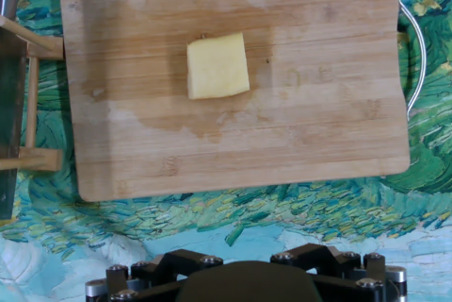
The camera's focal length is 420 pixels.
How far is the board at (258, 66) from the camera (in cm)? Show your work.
Physical size ≈ 33.3 cm
Opposite edges: (69, 84), (396, 54)
Size in pixels = sqrt((396 - 69)^2 + (84 - 54)^2) = 328 px
Distance from the camera = focal length * physical size / size in pixels = 420 * 33.3 / 328 = 42.6 cm
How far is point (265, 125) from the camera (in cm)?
43.4
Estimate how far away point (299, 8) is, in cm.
43.3
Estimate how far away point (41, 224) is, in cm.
44.4
